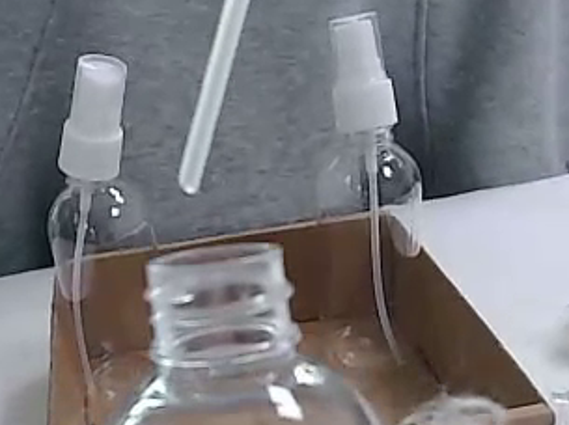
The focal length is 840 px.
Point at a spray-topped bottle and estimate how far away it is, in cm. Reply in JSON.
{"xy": [368, 174], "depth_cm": 33.9}
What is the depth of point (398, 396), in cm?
35.4
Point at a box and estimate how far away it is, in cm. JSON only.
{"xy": [454, 355], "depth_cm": 33.8}
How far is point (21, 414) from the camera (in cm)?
39.8
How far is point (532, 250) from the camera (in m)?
0.463
